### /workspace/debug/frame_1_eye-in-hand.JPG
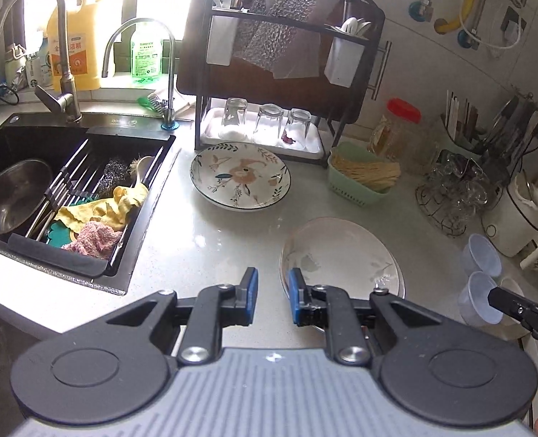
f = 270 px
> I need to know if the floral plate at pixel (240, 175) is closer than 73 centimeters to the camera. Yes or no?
yes
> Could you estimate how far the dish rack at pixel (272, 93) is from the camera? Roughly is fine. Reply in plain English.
It's 53 centimeters away.
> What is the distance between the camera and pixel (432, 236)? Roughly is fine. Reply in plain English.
About 51 centimeters from the camera.
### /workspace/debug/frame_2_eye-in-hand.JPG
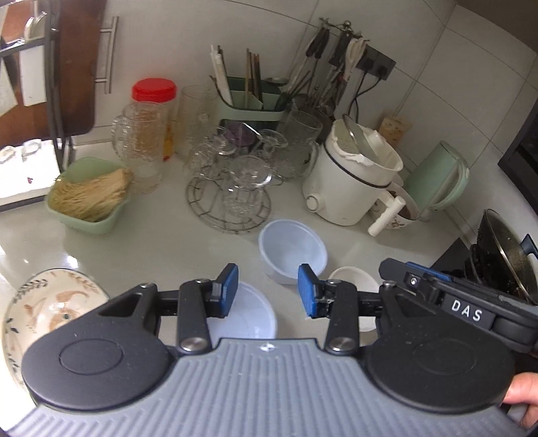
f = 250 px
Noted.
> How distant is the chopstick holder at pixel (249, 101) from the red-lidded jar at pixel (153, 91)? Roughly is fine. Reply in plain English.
Around 21 centimeters, point to point.
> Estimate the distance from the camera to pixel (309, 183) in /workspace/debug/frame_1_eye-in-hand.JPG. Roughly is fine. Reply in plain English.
About 54 centimeters from the camera.
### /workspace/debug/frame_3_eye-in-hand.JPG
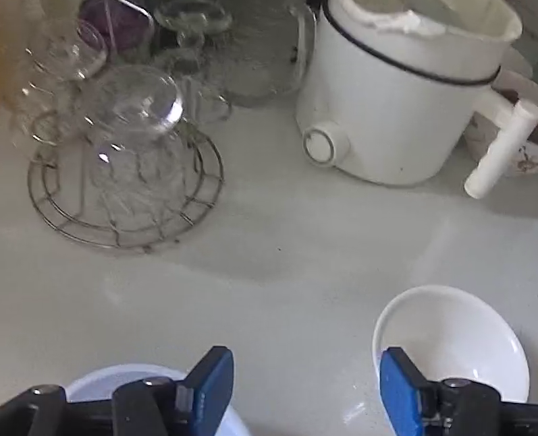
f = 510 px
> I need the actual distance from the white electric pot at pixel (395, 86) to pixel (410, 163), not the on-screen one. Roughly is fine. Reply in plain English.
That's roughly 9 centimeters.
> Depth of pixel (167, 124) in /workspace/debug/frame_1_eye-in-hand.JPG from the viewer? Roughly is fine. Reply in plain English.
Its depth is about 57 centimeters.
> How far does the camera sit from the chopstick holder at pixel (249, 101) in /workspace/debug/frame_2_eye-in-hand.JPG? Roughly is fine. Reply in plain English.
Somewhere near 51 centimeters.
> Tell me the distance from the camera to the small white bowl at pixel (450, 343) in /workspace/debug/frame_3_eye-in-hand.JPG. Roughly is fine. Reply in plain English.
That's 35 centimeters.
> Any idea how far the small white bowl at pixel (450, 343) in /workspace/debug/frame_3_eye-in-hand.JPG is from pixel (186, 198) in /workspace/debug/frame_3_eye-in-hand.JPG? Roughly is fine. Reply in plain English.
About 23 centimeters.
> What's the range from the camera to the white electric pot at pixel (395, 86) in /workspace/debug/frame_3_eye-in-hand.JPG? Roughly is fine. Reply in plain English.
About 38 centimeters from the camera.
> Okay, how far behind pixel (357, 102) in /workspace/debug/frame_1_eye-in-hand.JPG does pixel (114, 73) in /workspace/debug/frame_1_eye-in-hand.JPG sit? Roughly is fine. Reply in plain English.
17 centimeters, approximately.
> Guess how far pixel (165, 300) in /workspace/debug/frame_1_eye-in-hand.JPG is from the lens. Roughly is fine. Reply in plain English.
9 centimeters, roughly.
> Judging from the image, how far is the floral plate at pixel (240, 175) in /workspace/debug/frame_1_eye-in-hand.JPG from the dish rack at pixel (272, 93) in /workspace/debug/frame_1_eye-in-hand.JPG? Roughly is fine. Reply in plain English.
Somewhere around 20 centimeters.
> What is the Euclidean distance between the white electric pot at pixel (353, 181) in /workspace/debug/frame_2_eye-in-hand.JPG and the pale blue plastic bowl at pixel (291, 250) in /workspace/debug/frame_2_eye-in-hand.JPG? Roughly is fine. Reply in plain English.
Around 17 centimeters, point to point.
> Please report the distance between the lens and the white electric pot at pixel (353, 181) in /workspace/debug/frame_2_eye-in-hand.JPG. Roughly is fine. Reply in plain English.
Estimated at 45 centimeters.
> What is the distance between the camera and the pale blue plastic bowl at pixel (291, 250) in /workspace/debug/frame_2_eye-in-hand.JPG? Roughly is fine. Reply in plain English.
It's 45 centimeters away.
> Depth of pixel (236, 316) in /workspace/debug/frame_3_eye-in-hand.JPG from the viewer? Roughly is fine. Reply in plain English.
The depth is 35 centimeters.
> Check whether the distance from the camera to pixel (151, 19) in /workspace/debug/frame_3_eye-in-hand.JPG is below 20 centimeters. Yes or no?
no
